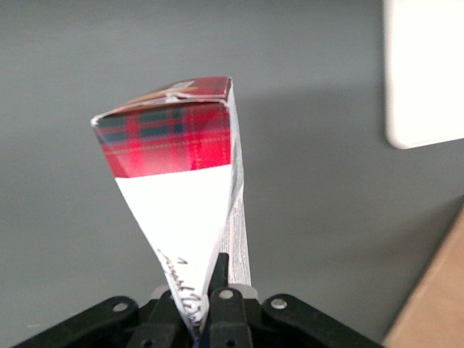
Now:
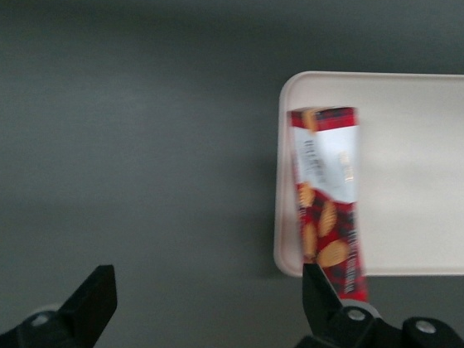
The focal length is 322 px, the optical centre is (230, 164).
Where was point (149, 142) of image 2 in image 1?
[287, 50]
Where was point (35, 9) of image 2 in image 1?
out of view
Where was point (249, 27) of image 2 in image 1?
out of view
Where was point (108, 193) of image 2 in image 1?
[258, 103]
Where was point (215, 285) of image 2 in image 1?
[353, 163]
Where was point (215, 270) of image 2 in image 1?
[352, 151]
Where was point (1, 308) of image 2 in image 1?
hidden
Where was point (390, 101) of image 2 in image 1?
out of view
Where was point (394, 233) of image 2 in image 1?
out of view
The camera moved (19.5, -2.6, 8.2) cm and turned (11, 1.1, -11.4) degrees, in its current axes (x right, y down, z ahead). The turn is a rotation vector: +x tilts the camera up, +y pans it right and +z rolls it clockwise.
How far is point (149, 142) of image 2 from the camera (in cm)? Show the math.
Same point in image 1: (287, 50)
Lens distortion: small
With the camera's turn undone = (287, 50) rotated by (-11, -1.1, 11.4) degrees = (293, 128)
Disparity in x = 293 - 149 = 144 px
Pixels from centre = 293 - 230 = 63 px
Depth = (focal length × move right - pixels from centre × move ahead) / disparity = (322 × 19.5 - 63 × 8.2) / 144 = (6279 - 516.6) / 144 = 5762.4 / 144 = 40.0 cm
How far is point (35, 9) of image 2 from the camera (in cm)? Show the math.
Same point in image 1: out of view, so can't triangulate
Estimated depth ≈ 37.5 cm
